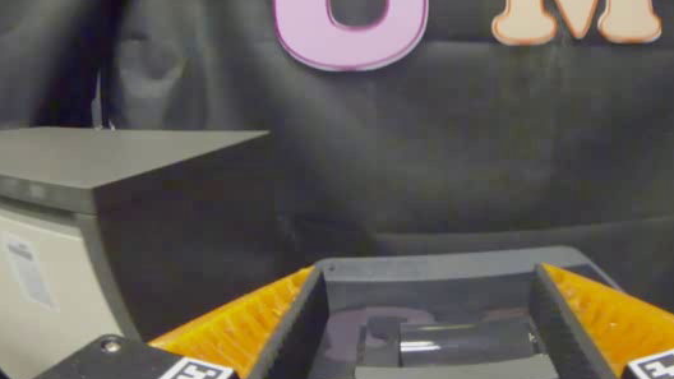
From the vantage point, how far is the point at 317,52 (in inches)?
23.52

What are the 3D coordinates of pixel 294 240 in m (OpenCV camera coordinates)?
(-0.074, 0.099, 0.701)

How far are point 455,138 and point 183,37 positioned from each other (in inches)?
19.06

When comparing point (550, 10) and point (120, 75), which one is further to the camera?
point (120, 75)

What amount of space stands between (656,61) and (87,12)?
0.977 metres

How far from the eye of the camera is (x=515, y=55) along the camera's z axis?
54.4 centimetres

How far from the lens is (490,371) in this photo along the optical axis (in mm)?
325

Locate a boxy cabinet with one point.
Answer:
(45, 216)

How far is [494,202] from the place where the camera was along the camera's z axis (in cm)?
62.0

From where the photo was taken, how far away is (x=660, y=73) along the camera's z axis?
0.504 metres

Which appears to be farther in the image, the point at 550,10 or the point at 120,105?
the point at 120,105

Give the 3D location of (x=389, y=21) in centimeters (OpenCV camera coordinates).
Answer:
(7.0, -28.0, 56.0)

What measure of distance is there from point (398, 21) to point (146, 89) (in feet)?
1.467

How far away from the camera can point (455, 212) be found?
2.085 feet

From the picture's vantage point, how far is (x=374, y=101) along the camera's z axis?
1.987 feet

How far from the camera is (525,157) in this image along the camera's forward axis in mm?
590

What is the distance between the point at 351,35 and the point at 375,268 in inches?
14.95
